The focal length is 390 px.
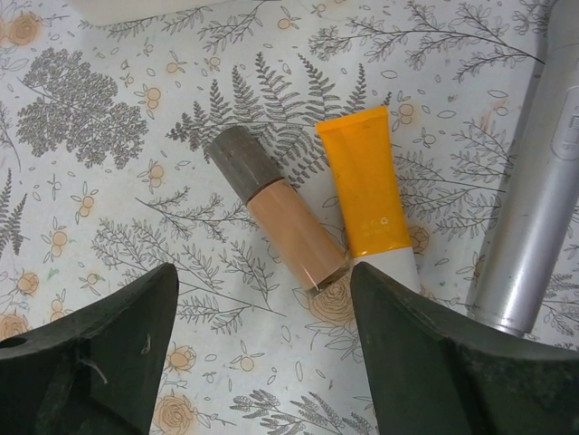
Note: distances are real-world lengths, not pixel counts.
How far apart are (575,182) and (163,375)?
0.27 metres

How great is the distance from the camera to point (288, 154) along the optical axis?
26.7 cm

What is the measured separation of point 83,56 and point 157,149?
106 millimetres

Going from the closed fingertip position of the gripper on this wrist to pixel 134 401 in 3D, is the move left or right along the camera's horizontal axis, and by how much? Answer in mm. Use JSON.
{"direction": "left", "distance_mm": 30}

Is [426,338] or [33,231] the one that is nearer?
[426,338]

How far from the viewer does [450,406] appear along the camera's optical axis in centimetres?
7.1

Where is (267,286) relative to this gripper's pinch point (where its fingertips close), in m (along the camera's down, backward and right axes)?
(0.026, -0.111, -0.005)

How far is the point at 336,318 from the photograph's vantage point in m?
0.25

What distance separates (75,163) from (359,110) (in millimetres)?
217

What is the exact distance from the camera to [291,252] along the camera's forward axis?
0.23m

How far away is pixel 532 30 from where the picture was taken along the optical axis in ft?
0.82

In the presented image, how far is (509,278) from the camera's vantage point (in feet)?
0.70

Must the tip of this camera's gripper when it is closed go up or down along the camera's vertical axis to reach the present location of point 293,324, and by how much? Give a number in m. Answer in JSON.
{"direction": "down", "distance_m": 0.050}

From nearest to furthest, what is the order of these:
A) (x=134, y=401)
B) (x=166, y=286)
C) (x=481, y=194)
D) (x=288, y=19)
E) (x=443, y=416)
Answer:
1. (x=443, y=416)
2. (x=134, y=401)
3. (x=166, y=286)
4. (x=481, y=194)
5. (x=288, y=19)

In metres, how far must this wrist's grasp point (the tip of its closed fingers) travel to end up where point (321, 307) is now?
0.12

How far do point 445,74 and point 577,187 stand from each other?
10.1 centimetres

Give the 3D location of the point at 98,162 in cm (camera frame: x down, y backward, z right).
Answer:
(-4.2, -29.1, -14.7)

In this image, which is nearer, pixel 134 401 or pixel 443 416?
pixel 443 416

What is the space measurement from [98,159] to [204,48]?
11.6cm

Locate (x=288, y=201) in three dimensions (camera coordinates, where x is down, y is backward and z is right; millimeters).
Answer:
(-9, -236, -1)

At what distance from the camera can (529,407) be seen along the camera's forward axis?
0.180 ft

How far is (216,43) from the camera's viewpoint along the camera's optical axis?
285mm

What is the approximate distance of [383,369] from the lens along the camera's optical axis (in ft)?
0.36

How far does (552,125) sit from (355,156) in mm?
103

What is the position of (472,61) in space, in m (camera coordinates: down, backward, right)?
(-0.099, -0.254, 0.115)

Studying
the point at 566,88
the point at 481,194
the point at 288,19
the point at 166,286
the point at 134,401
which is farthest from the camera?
the point at 288,19

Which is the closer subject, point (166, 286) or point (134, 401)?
point (134, 401)
